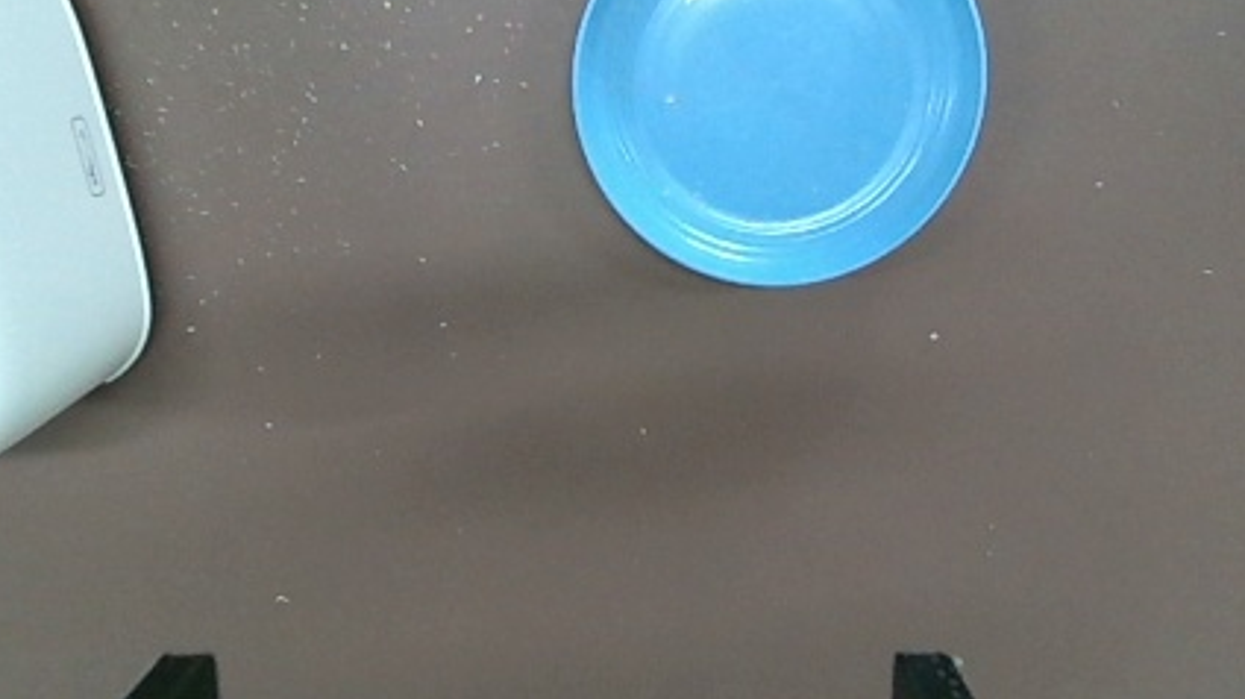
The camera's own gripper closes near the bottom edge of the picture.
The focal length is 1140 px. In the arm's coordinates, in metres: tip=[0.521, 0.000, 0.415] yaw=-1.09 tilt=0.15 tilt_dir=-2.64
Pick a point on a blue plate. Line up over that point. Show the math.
Blue plate: at (782, 51)
Going straight down, the gripper lands at: (608, 182)
Gap right in the picture ≈ 0.086 m
Gap up in the picture ≈ 0.060 m
Picture right, in the arm's axes = (cos(yaw), sin(yaw)) = (cos(-1.09), sin(-1.09)) = (0.462, -0.887)
Picture up, in the arm's axes = (-sin(yaw), cos(yaw)) = (0.887, 0.462)
Move = gap right × picture right + gap up × picture up = 0.086 × (0.462, -0.887) + 0.060 × (0.887, 0.462) = (0.093, -0.049) m
New position = tip + move = (0.521, 0.000) + (0.093, -0.049) = (0.614, -0.049) m
Distance to move = √(0.093² + (-0.049)²) = 0.105 m
Lined up before moving (within 0.02 m)? 0.105 ≥ 0.02, so no
